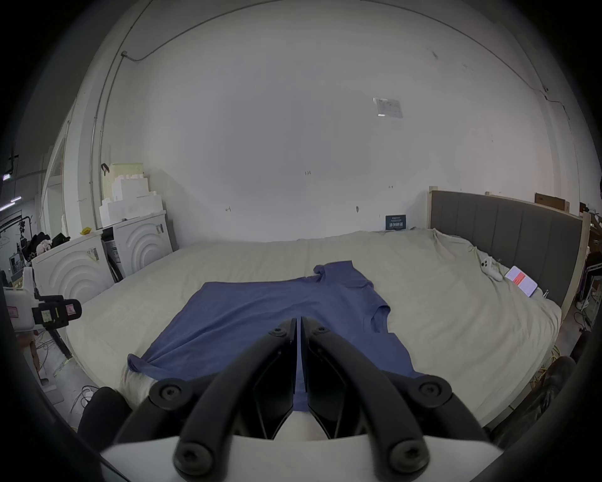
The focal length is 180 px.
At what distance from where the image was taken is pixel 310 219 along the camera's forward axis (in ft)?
4.251

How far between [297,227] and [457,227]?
109.5cm

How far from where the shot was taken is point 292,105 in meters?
1.070

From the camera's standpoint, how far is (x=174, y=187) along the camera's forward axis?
1299mm

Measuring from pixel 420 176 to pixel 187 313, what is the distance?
64.35 inches

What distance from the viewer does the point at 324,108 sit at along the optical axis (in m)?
1.061

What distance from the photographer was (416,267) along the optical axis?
0.628 metres

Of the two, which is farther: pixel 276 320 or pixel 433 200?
pixel 433 200

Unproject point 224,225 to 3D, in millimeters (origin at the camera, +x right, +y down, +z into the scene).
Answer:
(-618, -127, 1359)

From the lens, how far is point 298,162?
46.93 inches

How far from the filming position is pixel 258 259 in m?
0.916

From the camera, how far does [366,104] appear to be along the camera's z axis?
1.018m

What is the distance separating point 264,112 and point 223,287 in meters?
1.237

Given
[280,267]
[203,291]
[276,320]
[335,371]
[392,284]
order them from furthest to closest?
[280,267] > [203,291] > [392,284] > [276,320] > [335,371]

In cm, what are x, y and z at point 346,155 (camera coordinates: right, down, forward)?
(32.3, -60.9, 115.2)

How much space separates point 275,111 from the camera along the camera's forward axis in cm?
109.0

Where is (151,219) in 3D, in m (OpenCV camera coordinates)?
(-1.187, -0.171, 1.079)

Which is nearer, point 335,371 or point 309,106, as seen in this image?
point 335,371

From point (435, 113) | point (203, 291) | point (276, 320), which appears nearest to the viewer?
point (276, 320)

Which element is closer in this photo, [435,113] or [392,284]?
[392,284]

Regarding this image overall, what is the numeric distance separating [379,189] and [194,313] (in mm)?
1318

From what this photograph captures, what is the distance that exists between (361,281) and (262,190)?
98.0 centimetres

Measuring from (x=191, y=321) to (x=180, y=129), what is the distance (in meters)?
1.617
